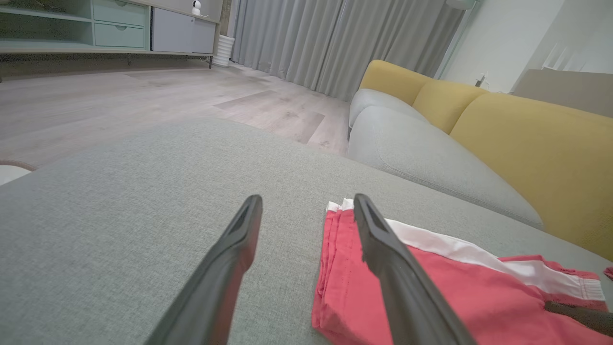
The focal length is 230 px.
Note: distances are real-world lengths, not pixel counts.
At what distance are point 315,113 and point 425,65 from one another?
2004 mm

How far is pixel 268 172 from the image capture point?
0.33 m

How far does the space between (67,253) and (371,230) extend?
0.23 metres

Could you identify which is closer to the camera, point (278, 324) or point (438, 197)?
point (278, 324)

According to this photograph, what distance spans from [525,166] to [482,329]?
96.3 centimetres

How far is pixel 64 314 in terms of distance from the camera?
0.467 feet

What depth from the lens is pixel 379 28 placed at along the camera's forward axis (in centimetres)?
310.9

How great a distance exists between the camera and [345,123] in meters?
2.34

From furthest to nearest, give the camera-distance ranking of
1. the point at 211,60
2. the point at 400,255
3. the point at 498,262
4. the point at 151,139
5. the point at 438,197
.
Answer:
1. the point at 211,60
2. the point at 438,197
3. the point at 151,139
4. the point at 498,262
5. the point at 400,255

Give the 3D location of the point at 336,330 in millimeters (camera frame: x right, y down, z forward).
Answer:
(22, 104, 164)

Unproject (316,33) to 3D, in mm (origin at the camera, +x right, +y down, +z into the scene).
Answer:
(149, -2106, 3277)

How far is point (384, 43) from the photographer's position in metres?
3.18

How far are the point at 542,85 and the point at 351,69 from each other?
246.2 cm

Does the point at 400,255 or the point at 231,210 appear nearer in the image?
the point at 400,255

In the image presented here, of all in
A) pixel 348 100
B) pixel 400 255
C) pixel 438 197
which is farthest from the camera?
pixel 348 100

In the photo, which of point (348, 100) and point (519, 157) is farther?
point (348, 100)

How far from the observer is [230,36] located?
332.0cm

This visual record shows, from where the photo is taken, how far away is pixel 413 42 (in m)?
3.11

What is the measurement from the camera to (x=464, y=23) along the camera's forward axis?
2.78 m

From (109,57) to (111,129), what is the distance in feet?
4.86

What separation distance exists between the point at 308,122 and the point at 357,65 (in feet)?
6.43

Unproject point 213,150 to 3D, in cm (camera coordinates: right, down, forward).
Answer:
(-13.9, -4.9, 35.1)

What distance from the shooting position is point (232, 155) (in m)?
0.35
